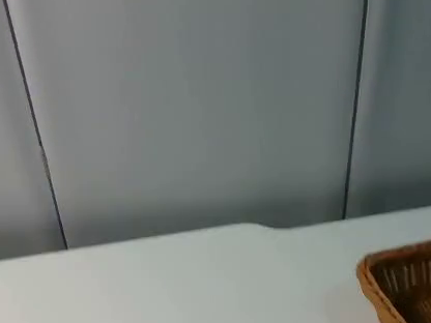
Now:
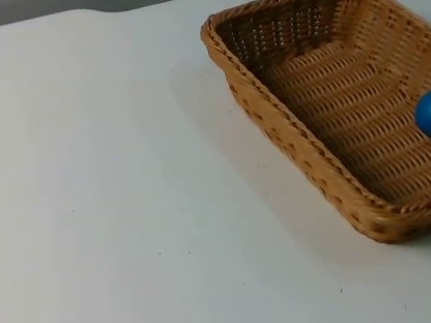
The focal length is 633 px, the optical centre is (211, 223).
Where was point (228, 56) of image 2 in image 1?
[380, 297]
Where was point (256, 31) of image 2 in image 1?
[407, 269]
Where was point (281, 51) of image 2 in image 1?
[430, 287]
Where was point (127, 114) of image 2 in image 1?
out of view
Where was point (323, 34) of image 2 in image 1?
out of view
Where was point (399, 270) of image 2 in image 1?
out of view
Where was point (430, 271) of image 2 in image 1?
out of view
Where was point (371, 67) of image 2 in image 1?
out of view
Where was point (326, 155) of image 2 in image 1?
out of view
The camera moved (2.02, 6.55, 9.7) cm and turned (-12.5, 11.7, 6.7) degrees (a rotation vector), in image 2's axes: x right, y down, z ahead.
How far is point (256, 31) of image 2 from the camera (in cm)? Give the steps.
Same point in image 1: (407, 269)
Lens distortion: small
With the camera's turn undone = (407, 269) rotated by (12.5, -11.7, -6.7) degrees = (269, 116)
Parallax in y = 116 - 31 = 85 px
Pixels from centre = 116 - 223 = -107 px
Depth = (focal length · move down - pixels from centre · move ahead) / parallax = (633 · 6.55 - (-107) · 9.7) / 85 = (4146.15 - (-1037.9)) / 85 = 5184.05 / 85 = 61.0 cm
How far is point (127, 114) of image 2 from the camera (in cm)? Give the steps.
Same point in image 1: out of view, so can't triangulate
Depth by eye ≈ 60.5 cm
